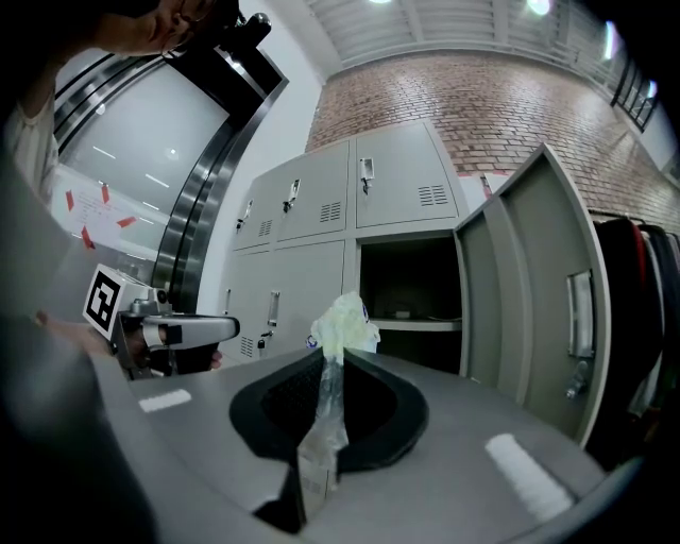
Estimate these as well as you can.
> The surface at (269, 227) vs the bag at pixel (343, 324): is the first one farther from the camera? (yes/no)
yes
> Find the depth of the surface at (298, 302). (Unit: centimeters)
44.1 cm
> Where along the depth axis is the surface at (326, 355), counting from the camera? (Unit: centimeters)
9.6 cm
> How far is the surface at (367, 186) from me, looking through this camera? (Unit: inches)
17.0 in
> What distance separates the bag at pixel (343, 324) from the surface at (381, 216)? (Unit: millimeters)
367 mm
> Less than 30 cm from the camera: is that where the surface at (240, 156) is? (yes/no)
no
